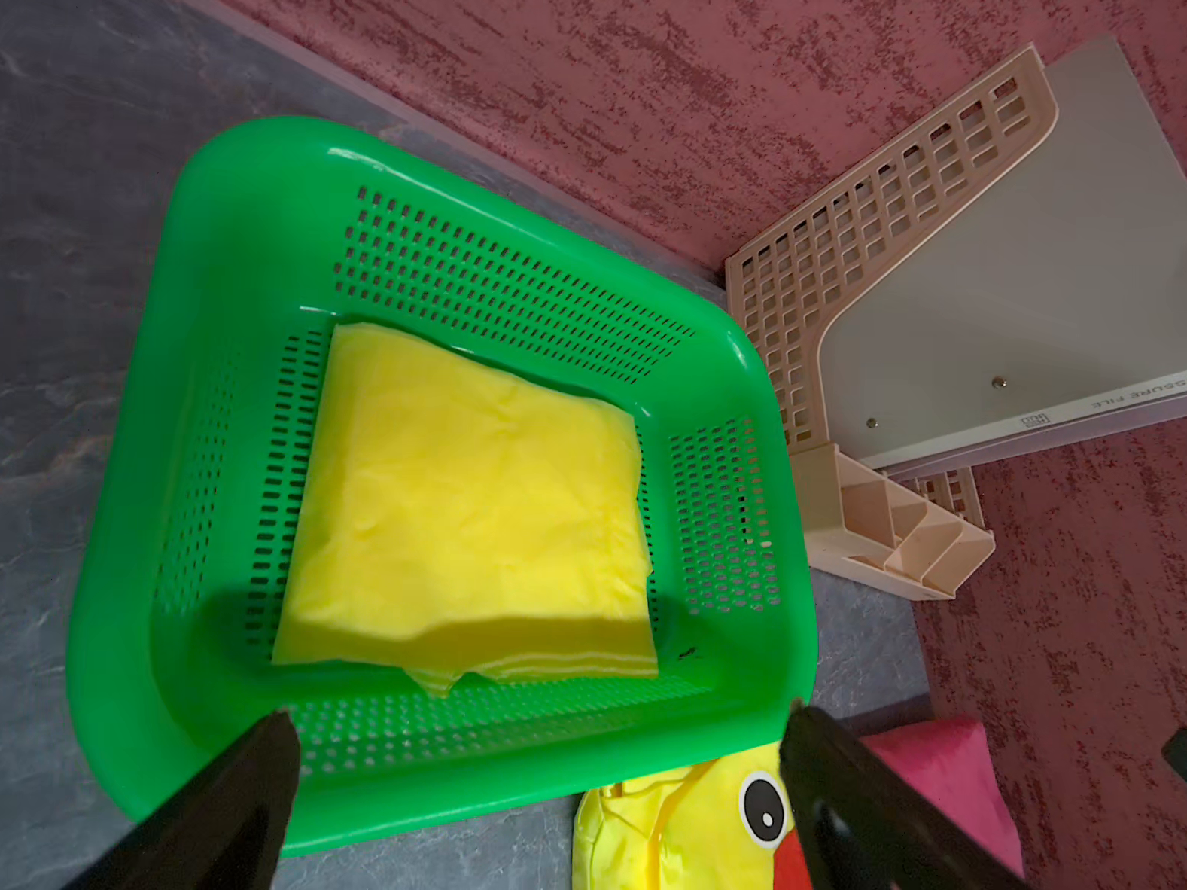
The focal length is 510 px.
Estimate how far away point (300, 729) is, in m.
0.205
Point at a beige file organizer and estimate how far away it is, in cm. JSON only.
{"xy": [870, 208], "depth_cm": 45.8}
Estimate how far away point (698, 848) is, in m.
0.330
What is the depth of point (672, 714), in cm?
26.9
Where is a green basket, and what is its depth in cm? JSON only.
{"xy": [318, 230], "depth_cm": 25.9}
